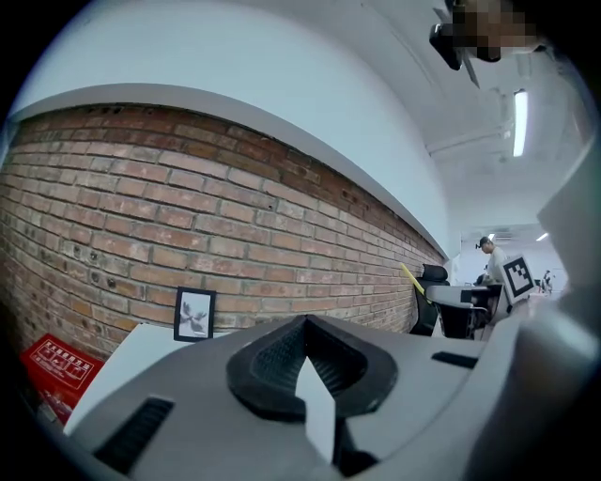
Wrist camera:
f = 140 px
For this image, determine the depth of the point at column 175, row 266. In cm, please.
32.3 centimetres.
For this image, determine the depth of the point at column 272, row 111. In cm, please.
32.9 centimetres.
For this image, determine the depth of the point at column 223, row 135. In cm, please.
38.5 centimetres.
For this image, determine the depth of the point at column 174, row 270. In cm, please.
32.1 centimetres.
